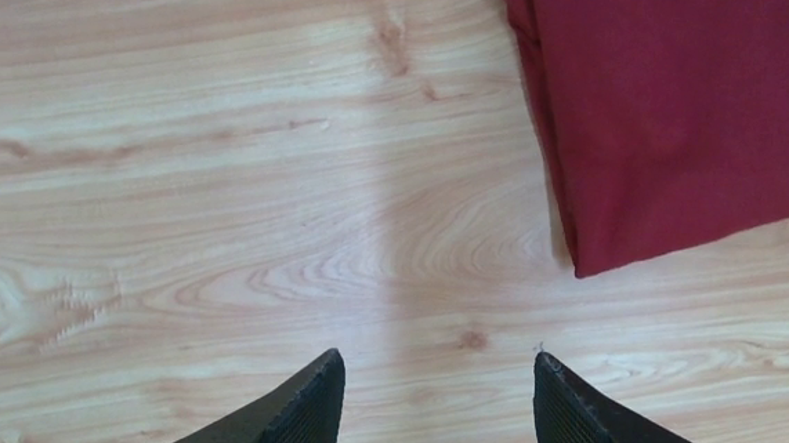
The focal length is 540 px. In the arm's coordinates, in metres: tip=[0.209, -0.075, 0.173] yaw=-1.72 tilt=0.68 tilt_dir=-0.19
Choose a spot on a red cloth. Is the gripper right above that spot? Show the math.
Red cloth: at (701, 89)
Where the gripper would land: (431, 275)
Offset right in the picture ≈ 0.149 m
Offset up in the picture ≈ 0.105 m
Picture right, in the arm's axes = (cos(yaw), sin(yaw)) = (cos(-1.72), sin(-1.72)) = (-0.149, -0.989)
Picture up, in the arm's axes = (-sin(yaw), cos(yaw)) = (0.989, -0.149)
Move = offset right × picture right + offset up × picture up = 0.149 × (-0.149, -0.989) + 0.105 × (0.989, -0.149) = (0.082, -0.163) m
Target = tip + move = (0.209, -0.075) + (0.082, -0.163) = (0.291, -0.238) m
Distance to move = √(0.082² + (-0.163)²) = 0.182 m
Lined up (within 0.02 m)? 0.182 ≥ 0.02, so no
